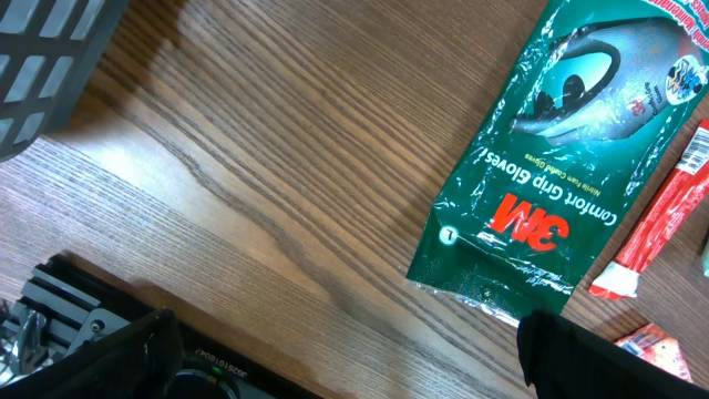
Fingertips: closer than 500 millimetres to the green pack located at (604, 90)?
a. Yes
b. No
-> a
